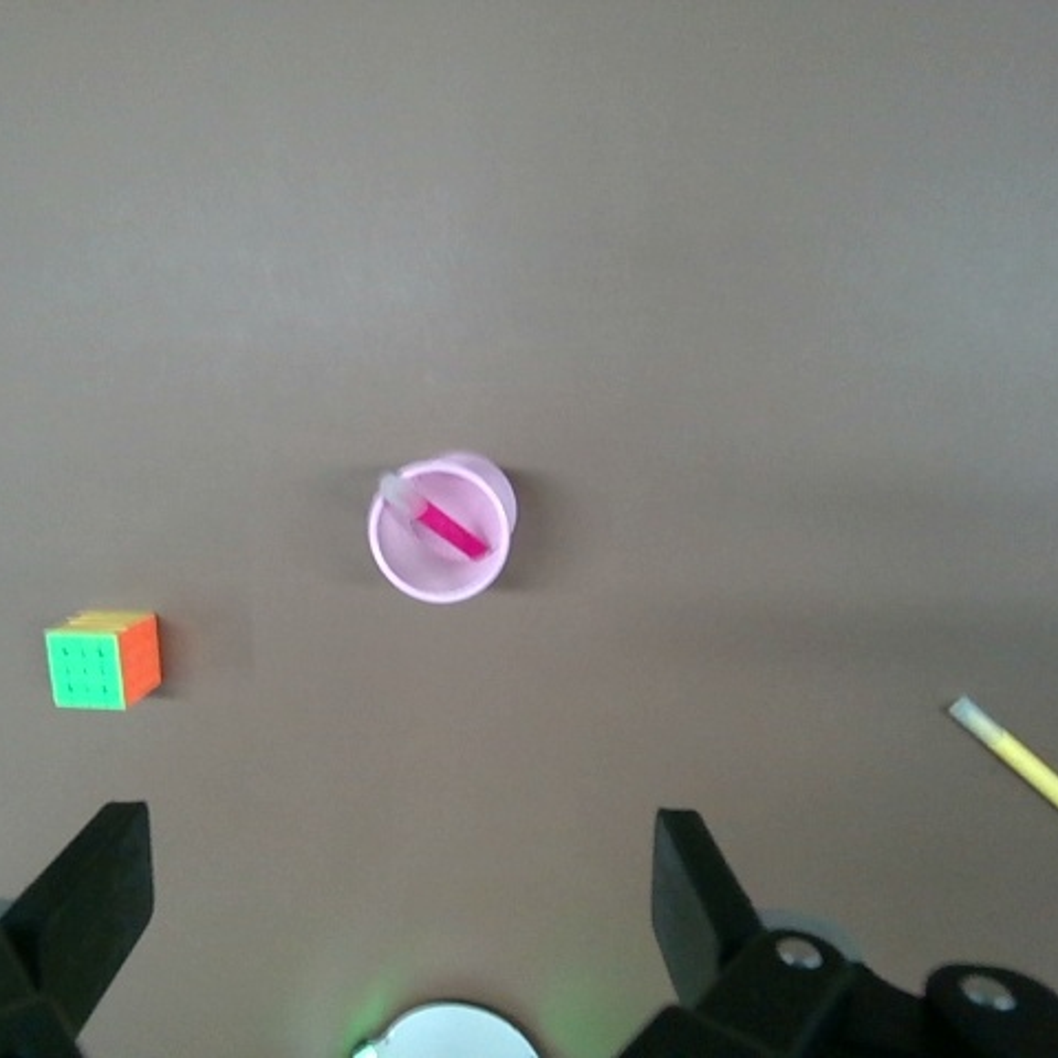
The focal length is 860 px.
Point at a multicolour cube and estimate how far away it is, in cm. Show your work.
Position in the image: (104, 651)
Edges: (49, 660), (159, 660)
Size in the image = 159 − 49 = 110 px
Physical size ≈ 8.0 cm
Distance from the camera = focal length × physical size / size in the image = 860 × 8.0 / 110 = 62.5 cm
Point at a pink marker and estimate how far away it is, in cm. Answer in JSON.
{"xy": [397, 494], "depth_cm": 57.1}
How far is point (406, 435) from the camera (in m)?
0.63
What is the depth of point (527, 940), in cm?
69.5
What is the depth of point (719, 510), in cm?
60.4
